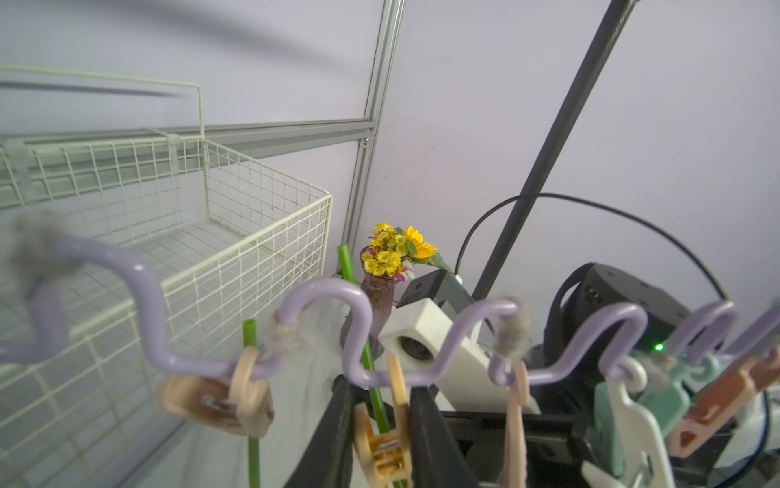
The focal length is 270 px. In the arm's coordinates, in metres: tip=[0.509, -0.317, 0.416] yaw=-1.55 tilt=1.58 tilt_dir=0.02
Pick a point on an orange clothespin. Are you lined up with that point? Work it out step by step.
Orange clothespin: pixel (382, 451)
Where the gripper would land if it went straight down: (384, 395)
Error right in the image ≈ 0.001 m
Error up in the image ≈ -0.013 m
Image right, in the arm's axes = (cos(yaw), sin(yaw)) = (cos(-1.55), sin(-1.55)) = (0.021, -1.000)
Image up, in the arm's axes = (-sin(yaw), cos(yaw)) = (1.000, 0.021)
Move = error right × image right + error up × image up = 0.001 × (0.021, -1.000) + (-0.013) × (1.000, 0.021) = (-0.013, -0.001) m
New position = tip + move = (0.509, -0.317) + (-0.013, -0.001) = (0.496, -0.318) m
Distance to move = √((-0.013)² + (-0.001)²) = 0.013 m
Lined up (within 0.02 m)? 0.013 < 0.02, so yes
